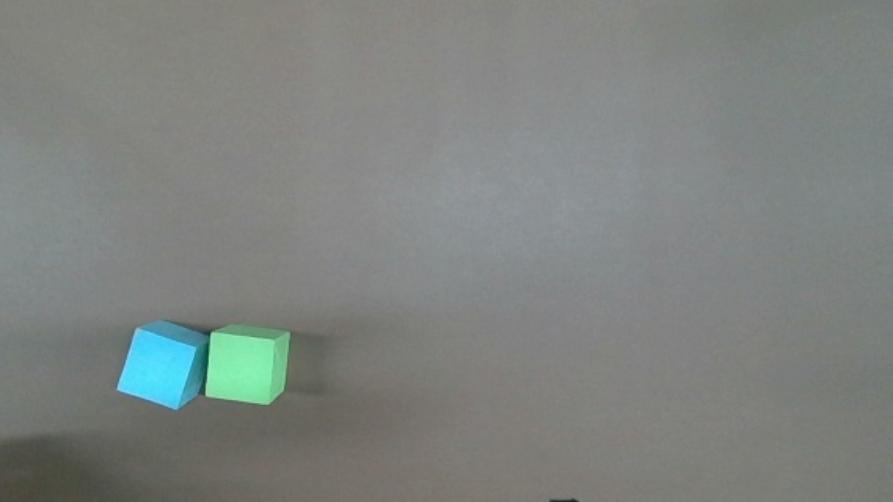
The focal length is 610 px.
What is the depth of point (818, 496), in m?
0.618
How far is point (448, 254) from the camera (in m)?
0.603
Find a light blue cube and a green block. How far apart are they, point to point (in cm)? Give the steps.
Light blue cube: at (168, 353), depth ≈ 54.9 cm
Green block: at (248, 356), depth ≈ 54.7 cm
Offset across the image ≈ 7.3 cm
Depth offset = 54.9 − 54.7 = 0.2 cm
Distance = √(offset across the image² + depth offset²) = √(7.3² + 0.2²) = 7.3 cm
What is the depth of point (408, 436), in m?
0.614
